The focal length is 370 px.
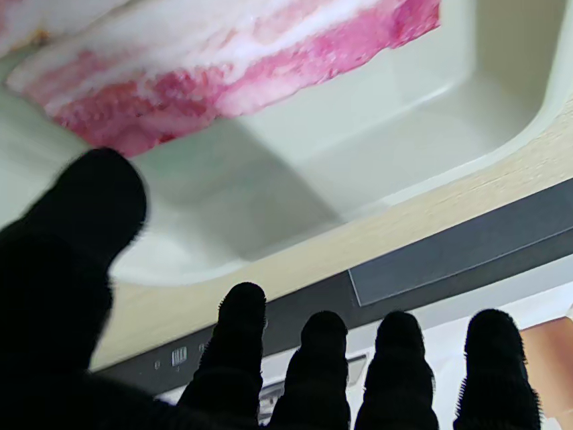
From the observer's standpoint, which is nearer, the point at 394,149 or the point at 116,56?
the point at 116,56

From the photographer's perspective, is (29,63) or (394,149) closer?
(29,63)

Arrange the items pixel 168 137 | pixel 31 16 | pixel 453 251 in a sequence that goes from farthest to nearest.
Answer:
pixel 453 251
pixel 168 137
pixel 31 16

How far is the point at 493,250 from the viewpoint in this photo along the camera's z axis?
0.374 metres

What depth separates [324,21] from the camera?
0.473 feet

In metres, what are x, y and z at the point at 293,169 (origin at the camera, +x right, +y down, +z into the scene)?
(0.004, -0.028, 0.225)

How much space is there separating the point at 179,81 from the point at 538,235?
0.359m

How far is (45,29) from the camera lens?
0.392ft

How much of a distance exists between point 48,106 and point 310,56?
11.1 centimetres

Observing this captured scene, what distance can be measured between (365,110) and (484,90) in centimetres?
5.8

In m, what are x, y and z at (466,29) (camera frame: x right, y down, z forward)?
(0.081, -0.084, 0.167)

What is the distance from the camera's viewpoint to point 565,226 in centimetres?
34.9

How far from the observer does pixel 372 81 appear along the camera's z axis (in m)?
0.184

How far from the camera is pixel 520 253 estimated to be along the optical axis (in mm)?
364

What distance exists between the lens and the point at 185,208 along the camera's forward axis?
0.754 feet

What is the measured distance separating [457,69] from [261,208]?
0.428ft

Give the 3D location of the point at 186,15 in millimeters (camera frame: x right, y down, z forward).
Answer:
(-36, -71, 128)

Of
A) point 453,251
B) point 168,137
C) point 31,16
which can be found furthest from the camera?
point 453,251

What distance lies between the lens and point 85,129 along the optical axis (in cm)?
16.0

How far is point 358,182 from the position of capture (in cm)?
21.1

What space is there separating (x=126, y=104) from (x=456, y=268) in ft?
1.157

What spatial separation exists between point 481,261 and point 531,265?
4.2 cm

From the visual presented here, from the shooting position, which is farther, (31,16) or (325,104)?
(325,104)
